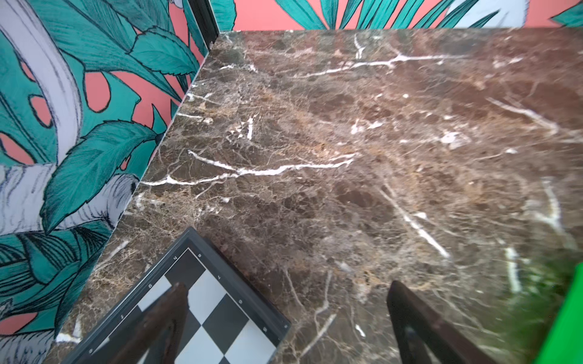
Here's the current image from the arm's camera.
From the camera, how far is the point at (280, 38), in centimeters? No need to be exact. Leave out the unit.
41
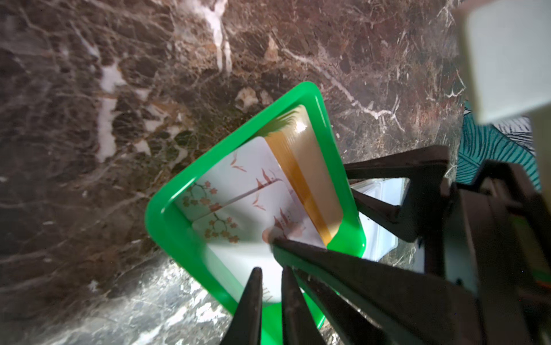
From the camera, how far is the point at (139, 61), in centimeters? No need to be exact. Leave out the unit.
9
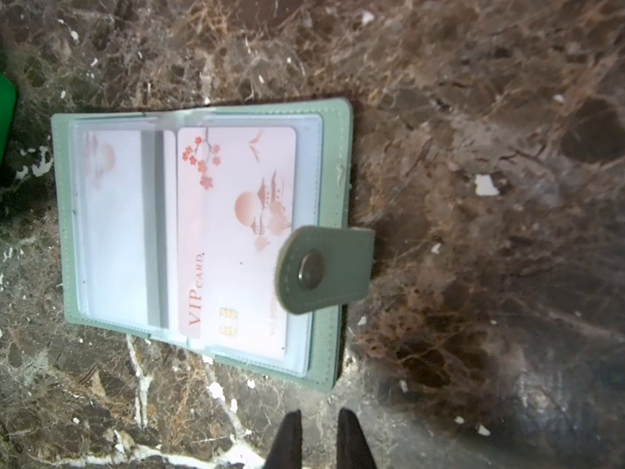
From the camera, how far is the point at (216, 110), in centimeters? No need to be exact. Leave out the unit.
13
